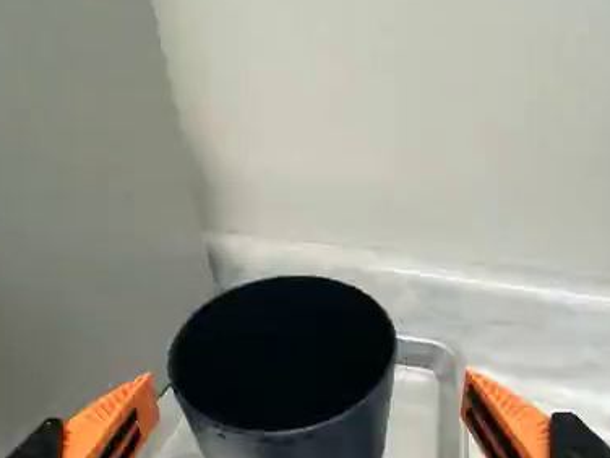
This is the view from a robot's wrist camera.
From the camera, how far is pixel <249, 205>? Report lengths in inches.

15.5 in.

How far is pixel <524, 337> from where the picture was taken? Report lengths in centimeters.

31.5 cm.

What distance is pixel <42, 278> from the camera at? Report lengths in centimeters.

20.4 cm.

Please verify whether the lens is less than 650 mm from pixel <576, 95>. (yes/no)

Yes.

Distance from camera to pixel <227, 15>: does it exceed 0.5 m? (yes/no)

No.

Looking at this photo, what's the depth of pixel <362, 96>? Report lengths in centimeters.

31.8 cm.

